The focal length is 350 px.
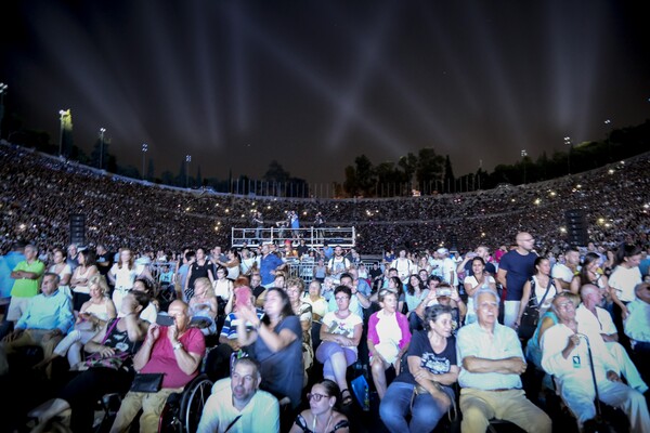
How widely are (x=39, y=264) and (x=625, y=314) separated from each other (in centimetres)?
923

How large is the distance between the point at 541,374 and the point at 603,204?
88.4 ft

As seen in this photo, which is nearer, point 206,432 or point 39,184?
point 206,432

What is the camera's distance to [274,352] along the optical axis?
339cm

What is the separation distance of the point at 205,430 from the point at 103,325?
109 inches

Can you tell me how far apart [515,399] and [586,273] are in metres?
3.04

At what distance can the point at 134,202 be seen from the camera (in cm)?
2728

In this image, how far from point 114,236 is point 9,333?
65.8 feet

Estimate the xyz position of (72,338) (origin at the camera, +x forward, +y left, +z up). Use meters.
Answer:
(4.53, 3.28, -1.58)

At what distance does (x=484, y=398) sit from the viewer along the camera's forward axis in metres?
3.19

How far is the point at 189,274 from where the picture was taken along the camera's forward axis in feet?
26.7

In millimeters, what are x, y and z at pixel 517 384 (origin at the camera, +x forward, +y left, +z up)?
(3254, -1792, -1570)

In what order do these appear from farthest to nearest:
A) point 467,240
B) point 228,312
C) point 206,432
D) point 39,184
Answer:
1. point 467,240
2. point 39,184
3. point 228,312
4. point 206,432

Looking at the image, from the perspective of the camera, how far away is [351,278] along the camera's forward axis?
21.9ft

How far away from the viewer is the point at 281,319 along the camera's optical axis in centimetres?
350

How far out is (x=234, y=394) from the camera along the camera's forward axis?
9.37 ft

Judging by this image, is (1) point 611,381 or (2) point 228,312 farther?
(2) point 228,312

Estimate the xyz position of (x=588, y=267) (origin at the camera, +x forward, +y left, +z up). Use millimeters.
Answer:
(5281, -3989, -778)

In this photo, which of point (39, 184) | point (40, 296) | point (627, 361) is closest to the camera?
point (627, 361)

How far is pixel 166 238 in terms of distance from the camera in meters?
27.3

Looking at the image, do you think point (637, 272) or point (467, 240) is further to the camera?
point (467, 240)

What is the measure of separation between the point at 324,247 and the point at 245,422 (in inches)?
503

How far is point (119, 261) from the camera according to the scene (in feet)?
22.1
